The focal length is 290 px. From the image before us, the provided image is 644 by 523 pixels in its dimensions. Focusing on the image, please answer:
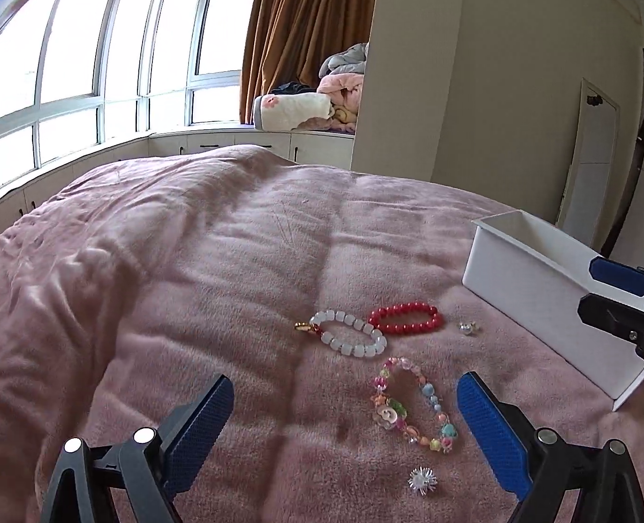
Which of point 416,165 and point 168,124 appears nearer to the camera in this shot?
point 416,165

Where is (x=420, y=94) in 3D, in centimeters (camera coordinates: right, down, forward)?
(40.5, -74.5, 105.7)

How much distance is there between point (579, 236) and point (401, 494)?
1.882m

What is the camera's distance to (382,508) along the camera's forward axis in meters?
0.123

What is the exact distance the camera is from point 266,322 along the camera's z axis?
0.796 feet

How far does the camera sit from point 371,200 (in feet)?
1.929

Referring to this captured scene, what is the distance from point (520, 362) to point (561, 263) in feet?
0.737

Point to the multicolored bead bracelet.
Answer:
[414,407]

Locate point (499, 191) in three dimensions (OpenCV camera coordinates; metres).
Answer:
(0.902, -0.392, 1.256)

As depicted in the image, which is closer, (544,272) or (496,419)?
(496,419)

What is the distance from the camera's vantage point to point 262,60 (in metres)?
1.666

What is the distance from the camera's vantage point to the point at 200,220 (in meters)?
0.380

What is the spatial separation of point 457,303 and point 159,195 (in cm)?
45.7

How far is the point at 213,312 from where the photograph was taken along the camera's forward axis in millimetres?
236

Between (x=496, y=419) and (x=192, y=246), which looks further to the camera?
(x=192, y=246)

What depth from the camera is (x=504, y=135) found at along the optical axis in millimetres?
1118

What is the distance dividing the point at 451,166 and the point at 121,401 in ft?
4.726

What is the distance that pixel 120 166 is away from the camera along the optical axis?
0.767 metres

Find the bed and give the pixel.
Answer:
(200,302)
